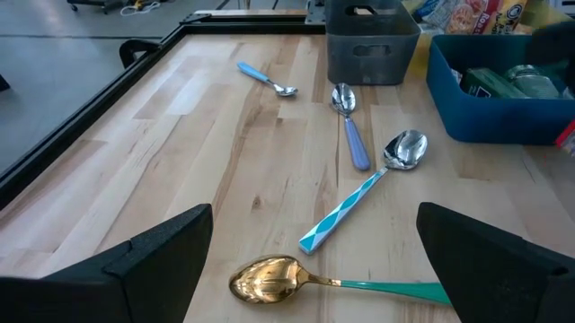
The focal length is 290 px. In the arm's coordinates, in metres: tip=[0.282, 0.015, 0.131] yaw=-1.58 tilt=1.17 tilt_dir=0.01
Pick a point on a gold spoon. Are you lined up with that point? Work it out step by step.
Gold spoon: pixel (270, 278)
Where the gripper would land if it went straight down: below the image
Error right in the image ≈ -0.032 m
Error up in the image ≈ 0.041 m
Image right, in the arm's axes = (cos(yaw), sin(yaw)) = (cos(-1.58), sin(-1.58)) = (-0.009, -1.000)
Image up, in the arm's axes = (-sin(yaw), cos(yaw)) = (1.000, -0.009)
Move = error right × image right + error up × image up = -0.032 × (-0.009, -1.000) + 0.041 × (1.000, -0.009) = (0.041, 0.032) m
Goal = tip + move = (0.282, 0.015) + (0.041, 0.032) = (0.323, 0.047) m
Distance to move = √(0.041² + 0.032²) = 0.052 m
Lined up (within 0.02 m)? 0.052 ≥ 0.02, so no
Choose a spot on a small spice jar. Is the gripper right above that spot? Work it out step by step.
Small spice jar: pixel (524, 75)
Where the gripper would land if it went straight down: below the image
Error right in the image ≈ 0.285 m
Error up in the image ≈ 0.282 m
Image right, in the arm's axes = (cos(yaw), sin(yaw)) = (cos(-1.58), sin(-1.58)) = (-0.009, -1.000)
Image up, in the arm's axes = (-sin(yaw), cos(yaw)) = (1.000, -0.009)
Move = error right × image right + error up × image up = 0.285 × (-0.009, -1.000) + 0.282 × (1.000, -0.009) = (0.279, -0.288) m
Goal = tip + move = (0.282, 0.015) + (0.279, -0.288) = (0.561, -0.273) m
Distance to move = √(0.279² + (-0.288)²) = 0.401 m
Lined up (within 0.02 m)? 0.401 ≥ 0.02, so no
